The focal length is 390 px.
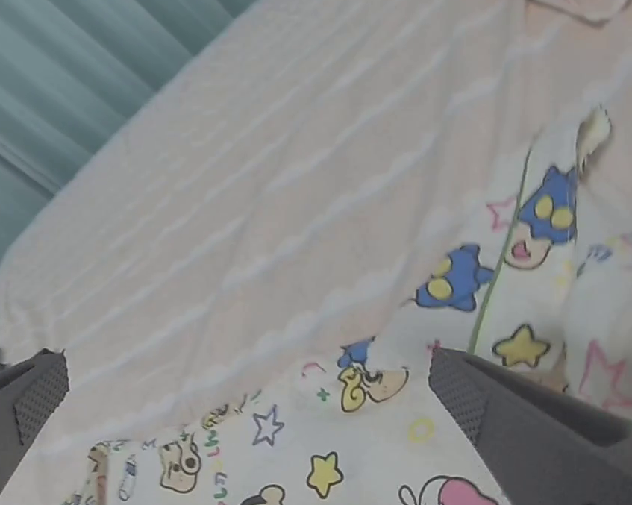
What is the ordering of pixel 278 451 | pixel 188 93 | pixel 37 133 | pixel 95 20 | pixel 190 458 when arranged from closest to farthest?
pixel 278 451
pixel 190 458
pixel 188 93
pixel 95 20
pixel 37 133

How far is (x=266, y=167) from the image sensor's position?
1.318 feet

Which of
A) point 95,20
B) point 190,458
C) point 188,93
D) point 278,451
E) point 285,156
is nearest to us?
point 278,451

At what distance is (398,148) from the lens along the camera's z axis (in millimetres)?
297

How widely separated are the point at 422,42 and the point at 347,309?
266 millimetres

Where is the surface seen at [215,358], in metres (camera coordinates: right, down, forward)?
(-0.077, 0.086, 0.301)

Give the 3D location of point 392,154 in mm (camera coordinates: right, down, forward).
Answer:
(61, -74, 296)

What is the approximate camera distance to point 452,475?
164 millimetres

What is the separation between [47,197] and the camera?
1.413 metres

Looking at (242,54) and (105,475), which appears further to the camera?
(242,54)

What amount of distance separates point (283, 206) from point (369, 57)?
191 mm

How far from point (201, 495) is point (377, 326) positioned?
0.159 metres

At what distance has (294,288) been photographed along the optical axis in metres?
0.290

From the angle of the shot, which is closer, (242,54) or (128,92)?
(242,54)

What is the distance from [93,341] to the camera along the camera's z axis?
43.6 cm

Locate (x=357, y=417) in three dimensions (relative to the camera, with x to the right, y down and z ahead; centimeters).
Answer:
(2.3, 8.7, 20.3)

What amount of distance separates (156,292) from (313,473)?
27.9 cm

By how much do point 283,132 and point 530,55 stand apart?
0.854 feet

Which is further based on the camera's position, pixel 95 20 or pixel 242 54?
pixel 95 20

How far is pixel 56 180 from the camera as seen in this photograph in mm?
1365

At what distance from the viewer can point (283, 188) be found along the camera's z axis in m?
0.361

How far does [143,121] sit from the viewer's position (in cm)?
91.2

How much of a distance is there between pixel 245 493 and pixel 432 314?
0.497 ft
